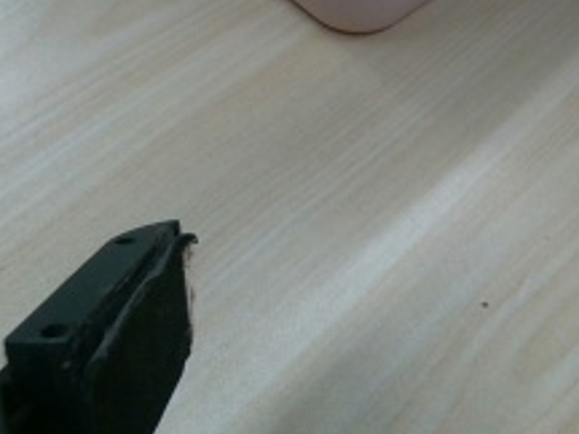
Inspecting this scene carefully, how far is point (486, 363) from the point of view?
0.475 ft

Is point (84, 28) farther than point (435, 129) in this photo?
Yes

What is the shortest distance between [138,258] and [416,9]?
16.1 cm

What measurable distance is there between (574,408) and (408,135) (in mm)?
91

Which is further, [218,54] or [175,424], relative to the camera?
[218,54]

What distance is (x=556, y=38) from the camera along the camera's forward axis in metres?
0.196

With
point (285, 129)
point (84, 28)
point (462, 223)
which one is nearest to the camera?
point (462, 223)

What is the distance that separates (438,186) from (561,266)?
4.2 cm

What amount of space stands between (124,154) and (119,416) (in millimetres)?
122

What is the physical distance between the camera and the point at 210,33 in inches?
8.13

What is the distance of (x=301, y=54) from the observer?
20.0cm

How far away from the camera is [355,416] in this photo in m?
0.141

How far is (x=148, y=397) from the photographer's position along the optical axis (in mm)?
82

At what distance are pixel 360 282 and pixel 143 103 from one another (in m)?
0.093

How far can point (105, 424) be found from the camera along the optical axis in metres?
0.071

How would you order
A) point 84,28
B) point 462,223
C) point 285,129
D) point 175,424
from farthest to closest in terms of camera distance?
point 84,28 → point 285,129 → point 462,223 → point 175,424

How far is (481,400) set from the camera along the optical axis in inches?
5.54

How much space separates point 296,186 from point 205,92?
1.87 inches

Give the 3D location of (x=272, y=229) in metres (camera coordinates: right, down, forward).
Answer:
(-0.005, 0.003, 0.168)

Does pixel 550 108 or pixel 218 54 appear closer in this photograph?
pixel 550 108

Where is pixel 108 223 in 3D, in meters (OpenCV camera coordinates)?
(-0.051, 0.002, 0.173)

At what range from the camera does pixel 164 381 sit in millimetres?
87

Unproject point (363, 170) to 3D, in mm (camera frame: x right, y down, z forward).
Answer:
(23, -14, 175)
